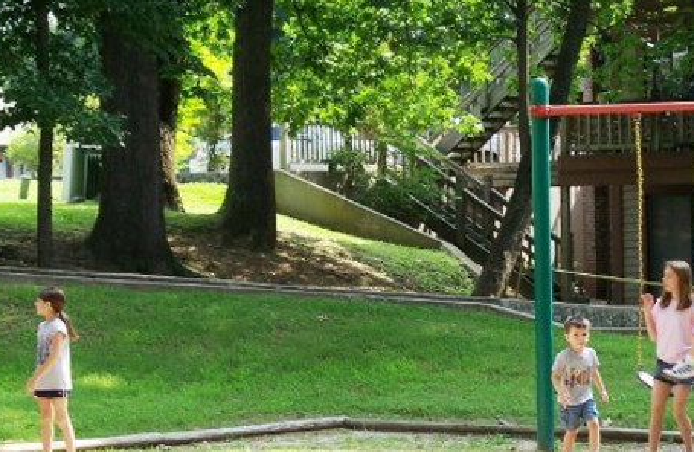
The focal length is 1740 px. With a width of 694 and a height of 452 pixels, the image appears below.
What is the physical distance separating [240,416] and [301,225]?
21487 millimetres

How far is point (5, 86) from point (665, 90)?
15558mm

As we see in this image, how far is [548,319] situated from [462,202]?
25.1m

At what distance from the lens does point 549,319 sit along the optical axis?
1519 cm

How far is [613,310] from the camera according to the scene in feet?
91.7

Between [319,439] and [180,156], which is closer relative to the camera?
[319,439]

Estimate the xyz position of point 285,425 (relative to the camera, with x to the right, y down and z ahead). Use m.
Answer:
(-0.58, 1.91, 16.69)

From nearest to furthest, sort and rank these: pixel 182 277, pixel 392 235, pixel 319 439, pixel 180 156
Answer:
pixel 319 439 → pixel 182 277 → pixel 392 235 → pixel 180 156

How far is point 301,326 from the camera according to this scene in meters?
22.3

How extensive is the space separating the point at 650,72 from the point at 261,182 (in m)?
7.89

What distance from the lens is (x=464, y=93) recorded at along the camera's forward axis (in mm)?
43379

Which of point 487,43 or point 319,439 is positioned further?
point 487,43

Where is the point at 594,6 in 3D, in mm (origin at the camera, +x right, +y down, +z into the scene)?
(4537, -4020, 31790)

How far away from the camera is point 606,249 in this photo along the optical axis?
124 ft

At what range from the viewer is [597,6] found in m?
31.6

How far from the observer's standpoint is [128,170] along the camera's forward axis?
27671mm

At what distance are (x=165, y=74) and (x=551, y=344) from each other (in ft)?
53.0

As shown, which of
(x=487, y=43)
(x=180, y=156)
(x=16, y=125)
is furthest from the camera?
(x=180, y=156)

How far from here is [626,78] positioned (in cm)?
3253

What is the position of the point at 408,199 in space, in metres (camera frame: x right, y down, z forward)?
(1.43, -0.62, 40.66)

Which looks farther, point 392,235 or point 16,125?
point 392,235

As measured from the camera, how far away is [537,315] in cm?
1525

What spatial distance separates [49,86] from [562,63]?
30.6ft
